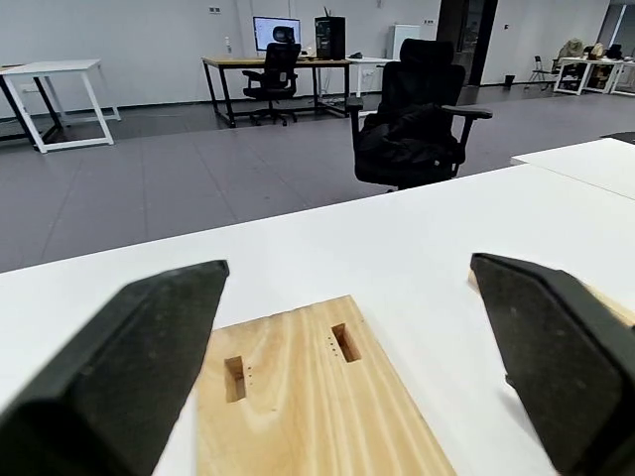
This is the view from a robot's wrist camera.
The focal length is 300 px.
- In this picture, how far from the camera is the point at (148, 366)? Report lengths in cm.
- 6.1 cm.
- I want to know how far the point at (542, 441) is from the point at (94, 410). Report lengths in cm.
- 9.0 cm.
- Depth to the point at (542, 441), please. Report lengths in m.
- 0.068 m.
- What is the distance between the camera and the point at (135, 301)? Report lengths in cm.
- 6.2 cm.
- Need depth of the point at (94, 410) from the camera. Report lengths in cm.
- 4.9 cm.
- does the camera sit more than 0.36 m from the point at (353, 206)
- Yes.
